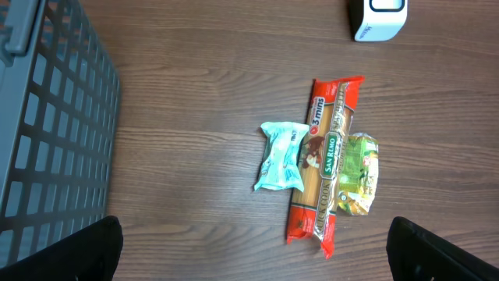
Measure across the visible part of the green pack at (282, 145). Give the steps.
Physical size ≈ 11.6 cm
Endpoints: (279, 189), (284, 122)
Apparent size = sqrt((284 - 279)^2 + (189 - 122)^2) = 67 px
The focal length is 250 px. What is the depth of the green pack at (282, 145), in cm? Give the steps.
Depth = focal length * physical size / apparent size = 250 * 11.6 / 67 = 43.3 cm
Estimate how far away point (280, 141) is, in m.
0.43
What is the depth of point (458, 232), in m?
0.46
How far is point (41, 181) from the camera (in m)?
0.23
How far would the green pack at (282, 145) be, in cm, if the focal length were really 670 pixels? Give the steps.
Depth = focal length * physical size / apparent size = 670 * 11.6 / 67 = 116.0 cm
